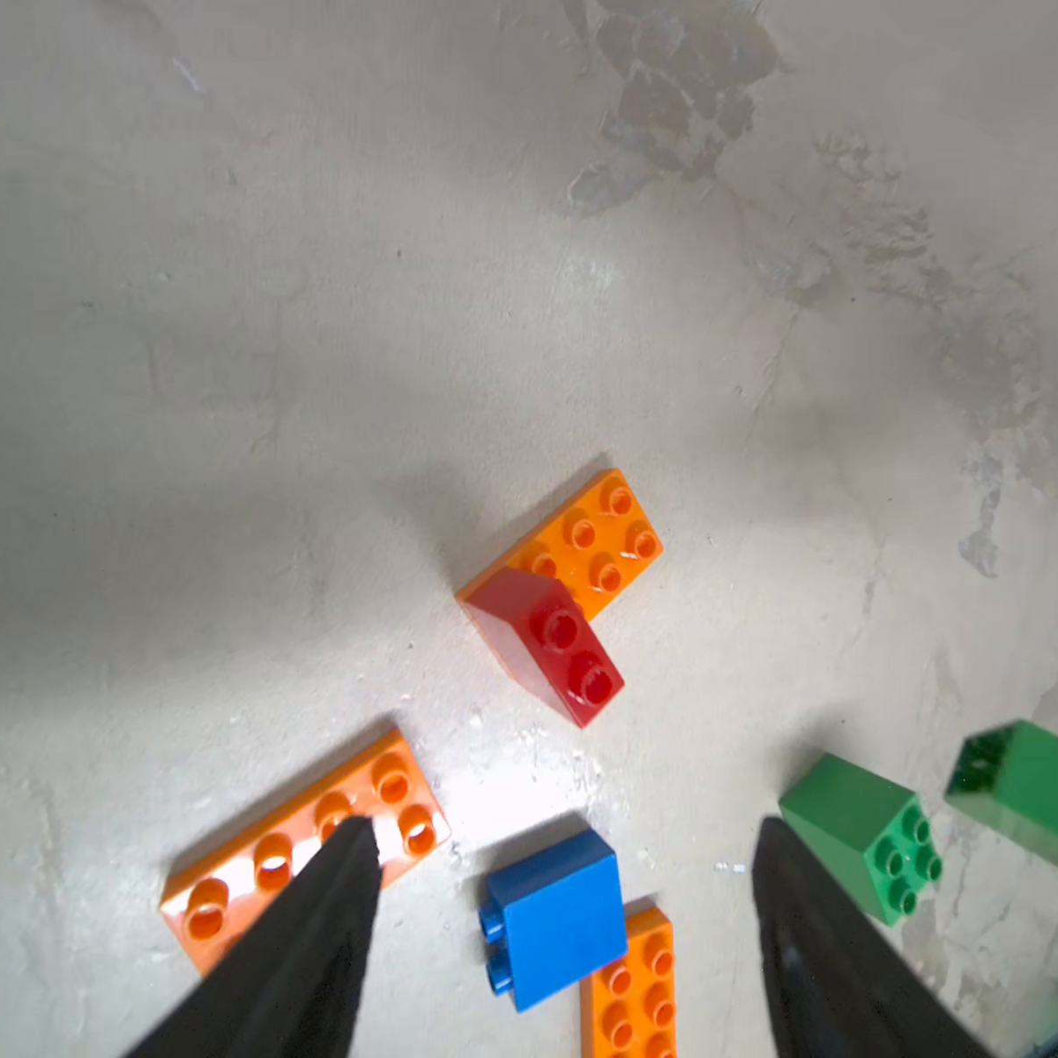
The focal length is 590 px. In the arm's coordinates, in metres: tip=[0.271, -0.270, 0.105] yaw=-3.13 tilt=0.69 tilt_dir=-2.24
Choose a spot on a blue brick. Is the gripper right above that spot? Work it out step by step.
Blue brick: at (553, 916)
Spot straight below the gripper: (434, 713)
Offset right in the image: about 0.031 m
Offset up in the image: about -0.054 m
Image right, in the arm's axes = (cos(yaw), sin(yaw)) = (cos(-3.13), sin(-3.13)) = (-1.000, -0.012)
Image up, in the arm's axes = (-sin(yaw), cos(yaw)) = (0.012, -1.000)
Move = offset right * image right + offset up * image up = 0.031 * (-1.000, -0.012) + (-0.054) * (0.012, -1.000) = (-0.032, 0.054) m
Target = tip + move = (0.271, -0.270) + (-0.032, 0.054) = (0.239, -0.216) m
Length of the move = sqrt((-0.032)^2 + 0.054^2) = 0.063 m
Lined up (within 0.02 m)? 0.063 >= 0.02, so no
